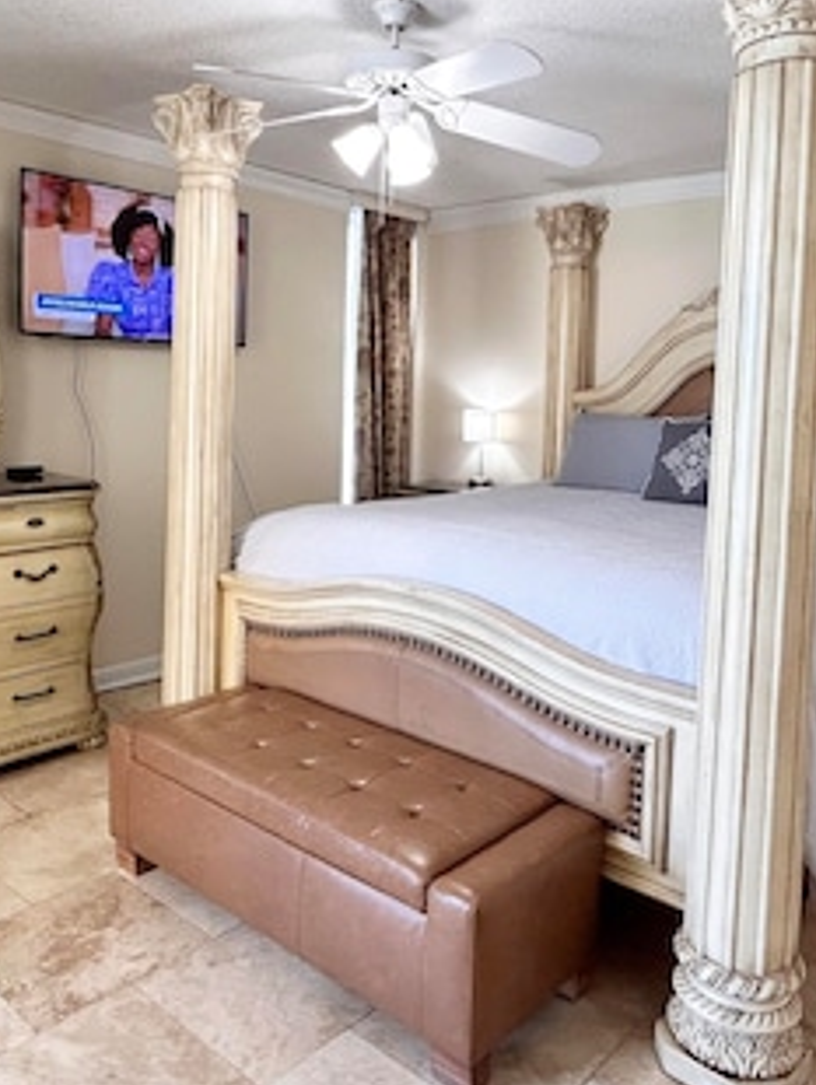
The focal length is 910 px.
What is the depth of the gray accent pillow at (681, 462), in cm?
371.9
